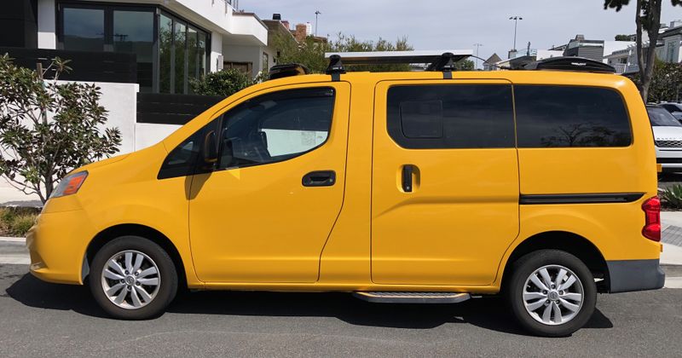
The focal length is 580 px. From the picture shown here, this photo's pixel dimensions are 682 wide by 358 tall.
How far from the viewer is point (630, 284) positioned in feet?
14.5

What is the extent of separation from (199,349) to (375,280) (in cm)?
140

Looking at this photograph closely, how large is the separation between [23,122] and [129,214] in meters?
6.90

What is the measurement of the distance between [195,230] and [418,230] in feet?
5.67

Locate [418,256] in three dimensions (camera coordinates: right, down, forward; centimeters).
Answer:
(60, 60, 445)

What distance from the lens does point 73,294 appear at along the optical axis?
535cm

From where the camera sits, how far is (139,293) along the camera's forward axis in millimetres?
4625

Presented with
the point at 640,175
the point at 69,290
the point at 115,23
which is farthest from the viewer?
the point at 115,23

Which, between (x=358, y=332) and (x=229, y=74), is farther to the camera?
(x=229, y=74)

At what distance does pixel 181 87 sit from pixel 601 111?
13265 millimetres

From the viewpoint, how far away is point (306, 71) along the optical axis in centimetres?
546

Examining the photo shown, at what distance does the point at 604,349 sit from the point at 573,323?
0.92ft

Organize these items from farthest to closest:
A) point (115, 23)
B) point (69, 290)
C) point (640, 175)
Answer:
point (115, 23)
point (69, 290)
point (640, 175)

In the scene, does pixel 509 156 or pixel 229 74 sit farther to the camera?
pixel 229 74

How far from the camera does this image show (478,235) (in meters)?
4.41

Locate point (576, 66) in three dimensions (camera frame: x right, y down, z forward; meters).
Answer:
(1.91, -0.92, 4.67)

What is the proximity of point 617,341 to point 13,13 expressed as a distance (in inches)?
500

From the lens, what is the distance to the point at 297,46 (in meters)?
23.6

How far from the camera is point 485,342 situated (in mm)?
4375

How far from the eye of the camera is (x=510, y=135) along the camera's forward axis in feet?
14.5

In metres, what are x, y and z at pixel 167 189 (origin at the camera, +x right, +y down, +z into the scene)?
(-1.36, 0.08, 4.50)

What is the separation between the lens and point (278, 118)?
470cm

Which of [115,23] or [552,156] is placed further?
[115,23]
